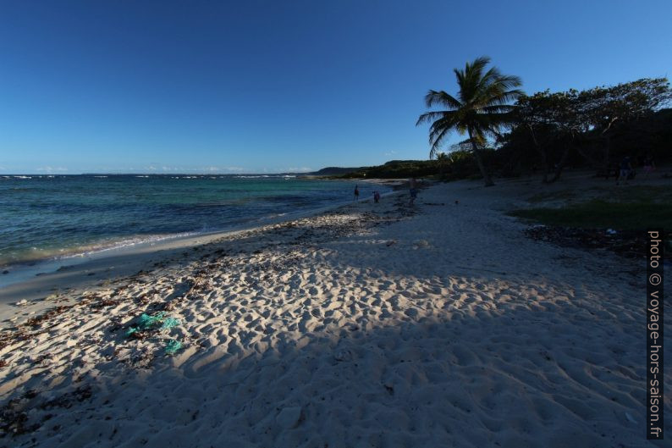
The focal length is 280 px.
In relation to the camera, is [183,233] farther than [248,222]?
No

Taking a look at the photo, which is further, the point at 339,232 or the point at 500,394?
the point at 339,232

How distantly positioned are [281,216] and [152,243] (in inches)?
366

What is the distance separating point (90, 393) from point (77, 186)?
225ft

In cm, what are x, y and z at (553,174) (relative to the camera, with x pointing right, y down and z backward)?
(2591, -596, -3294)

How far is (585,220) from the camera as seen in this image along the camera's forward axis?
34.3ft

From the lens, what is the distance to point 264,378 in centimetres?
338

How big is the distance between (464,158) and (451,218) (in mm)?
39750

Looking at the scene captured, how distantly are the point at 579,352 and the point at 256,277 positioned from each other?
6.24 metres

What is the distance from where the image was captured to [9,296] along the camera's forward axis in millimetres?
6707

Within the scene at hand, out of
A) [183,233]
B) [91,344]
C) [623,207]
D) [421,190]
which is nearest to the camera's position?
[91,344]

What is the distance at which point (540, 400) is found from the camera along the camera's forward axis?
2.76 m

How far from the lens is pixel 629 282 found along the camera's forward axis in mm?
5566

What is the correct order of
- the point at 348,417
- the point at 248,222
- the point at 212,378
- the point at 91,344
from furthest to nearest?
the point at 248,222, the point at 91,344, the point at 212,378, the point at 348,417

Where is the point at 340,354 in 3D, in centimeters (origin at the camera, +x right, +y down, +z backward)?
(6, 177, -374)

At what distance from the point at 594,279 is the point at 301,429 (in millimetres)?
6651

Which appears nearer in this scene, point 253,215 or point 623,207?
point 623,207

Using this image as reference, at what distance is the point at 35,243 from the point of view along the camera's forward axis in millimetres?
11805

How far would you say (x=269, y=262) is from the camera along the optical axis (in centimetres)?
824

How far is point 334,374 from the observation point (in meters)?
3.37

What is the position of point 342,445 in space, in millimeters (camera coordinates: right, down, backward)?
(56, 1962, -2451)

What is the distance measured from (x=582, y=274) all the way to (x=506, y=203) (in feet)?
43.8

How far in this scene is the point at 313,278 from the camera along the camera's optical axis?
6766 millimetres
